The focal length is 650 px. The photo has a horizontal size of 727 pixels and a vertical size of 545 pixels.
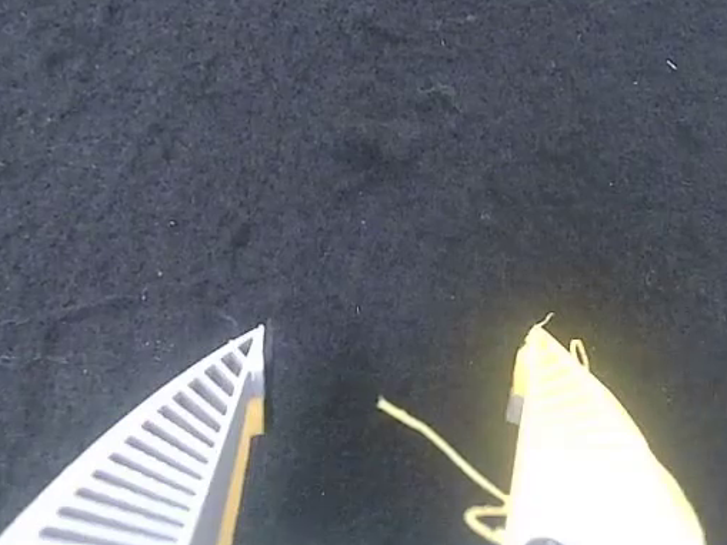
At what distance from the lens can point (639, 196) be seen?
0.650ft

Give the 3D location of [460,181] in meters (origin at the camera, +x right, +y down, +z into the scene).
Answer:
(0.028, -0.026, 0.188)

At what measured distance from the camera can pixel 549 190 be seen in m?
0.193

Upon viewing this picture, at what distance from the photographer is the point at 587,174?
0.196 meters

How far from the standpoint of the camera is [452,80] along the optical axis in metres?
0.195

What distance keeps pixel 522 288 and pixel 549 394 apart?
0.246 feet

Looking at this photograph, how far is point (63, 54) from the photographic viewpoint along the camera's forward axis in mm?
174

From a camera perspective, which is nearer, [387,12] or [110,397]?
[110,397]

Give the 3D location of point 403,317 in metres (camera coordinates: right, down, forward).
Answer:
(0.011, 0.012, 0.176)

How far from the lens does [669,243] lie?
197 mm

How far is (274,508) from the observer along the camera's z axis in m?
0.159

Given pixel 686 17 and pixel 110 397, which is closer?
pixel 110 397

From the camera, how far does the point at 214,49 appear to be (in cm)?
18.2

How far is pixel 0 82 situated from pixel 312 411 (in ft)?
0.394

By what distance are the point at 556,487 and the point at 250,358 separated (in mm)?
54

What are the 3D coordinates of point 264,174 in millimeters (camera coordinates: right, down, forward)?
(-27, -27, 177)

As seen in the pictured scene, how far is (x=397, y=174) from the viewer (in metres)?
0.185

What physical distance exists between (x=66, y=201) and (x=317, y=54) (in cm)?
8.1

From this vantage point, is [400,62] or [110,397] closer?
[110,397]

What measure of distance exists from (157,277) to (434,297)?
0.243 ft

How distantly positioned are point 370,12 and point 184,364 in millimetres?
116
